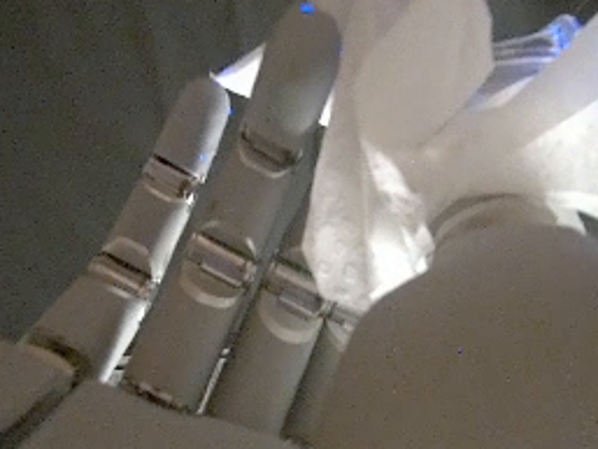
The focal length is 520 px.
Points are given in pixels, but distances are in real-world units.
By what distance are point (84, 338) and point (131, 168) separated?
0.544 metres

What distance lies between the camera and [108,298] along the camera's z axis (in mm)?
112

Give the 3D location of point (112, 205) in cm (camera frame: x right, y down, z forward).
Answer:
(-23.6, -1.9, 64.9)

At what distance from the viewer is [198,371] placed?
0.108 meters

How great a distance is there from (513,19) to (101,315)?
564mm

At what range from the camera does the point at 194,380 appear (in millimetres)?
107

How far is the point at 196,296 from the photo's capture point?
4.38 inches

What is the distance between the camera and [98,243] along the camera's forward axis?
684 mm

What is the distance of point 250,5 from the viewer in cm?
52.7

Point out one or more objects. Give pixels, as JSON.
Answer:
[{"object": "white tissue", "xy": [415, 84]}]

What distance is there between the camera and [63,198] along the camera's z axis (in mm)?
632

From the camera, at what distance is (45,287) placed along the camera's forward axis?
720mm

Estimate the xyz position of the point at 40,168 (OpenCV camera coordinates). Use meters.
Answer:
(-0.303, -0.058, 0.604)
